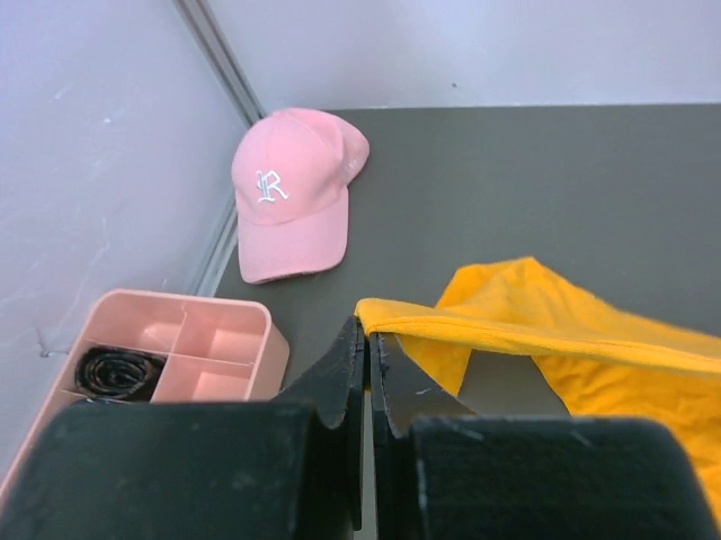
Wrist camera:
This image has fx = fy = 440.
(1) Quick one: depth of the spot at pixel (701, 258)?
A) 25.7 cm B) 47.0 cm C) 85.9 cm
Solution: B
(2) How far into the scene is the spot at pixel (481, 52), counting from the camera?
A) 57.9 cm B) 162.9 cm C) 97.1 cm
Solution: A
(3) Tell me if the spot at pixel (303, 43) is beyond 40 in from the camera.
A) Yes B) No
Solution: B
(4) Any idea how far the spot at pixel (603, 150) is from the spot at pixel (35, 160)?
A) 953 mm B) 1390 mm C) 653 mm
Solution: C
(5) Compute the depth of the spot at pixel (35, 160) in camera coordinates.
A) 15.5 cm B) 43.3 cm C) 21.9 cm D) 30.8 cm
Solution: B
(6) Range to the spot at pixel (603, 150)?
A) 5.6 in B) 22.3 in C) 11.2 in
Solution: B
